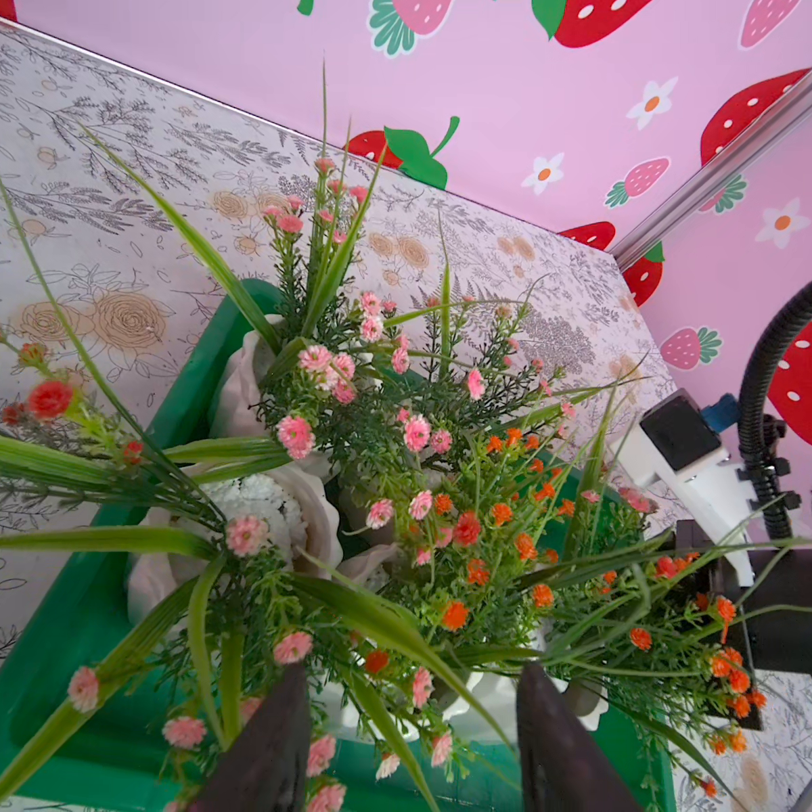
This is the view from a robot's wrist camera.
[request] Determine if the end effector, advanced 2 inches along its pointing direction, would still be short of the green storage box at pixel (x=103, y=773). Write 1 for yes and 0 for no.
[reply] 0
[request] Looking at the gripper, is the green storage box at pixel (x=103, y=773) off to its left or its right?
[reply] left
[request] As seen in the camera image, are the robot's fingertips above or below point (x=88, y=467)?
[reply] below
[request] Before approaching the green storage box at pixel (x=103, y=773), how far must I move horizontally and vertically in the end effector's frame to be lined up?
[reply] left: 4.4 inches and down: 3.5 inches
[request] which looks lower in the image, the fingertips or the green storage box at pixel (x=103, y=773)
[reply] the green storage box at pixel (x=103, y=773)
